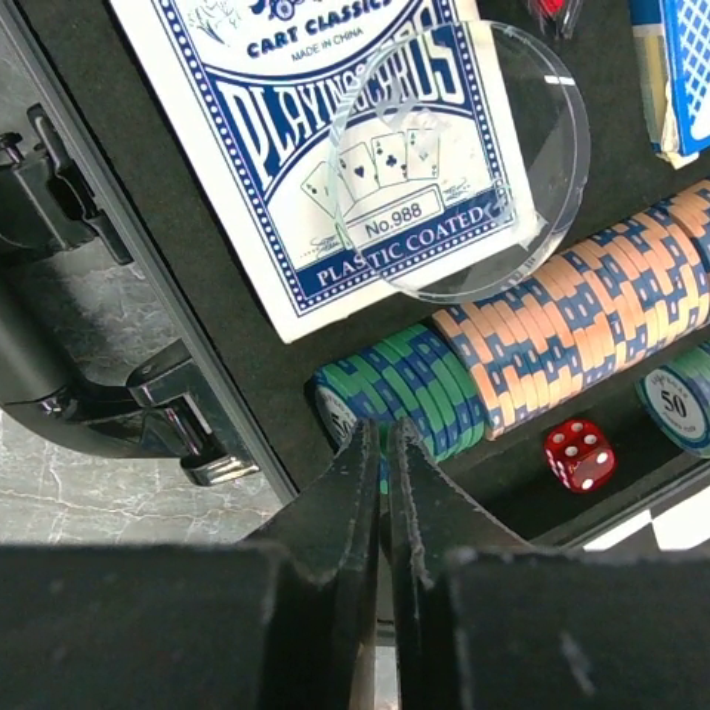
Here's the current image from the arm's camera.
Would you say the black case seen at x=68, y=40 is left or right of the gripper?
Left.

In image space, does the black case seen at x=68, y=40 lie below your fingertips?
No.

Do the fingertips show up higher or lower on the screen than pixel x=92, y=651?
Higher.

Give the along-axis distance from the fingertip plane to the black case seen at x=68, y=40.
3.5 centimetres.

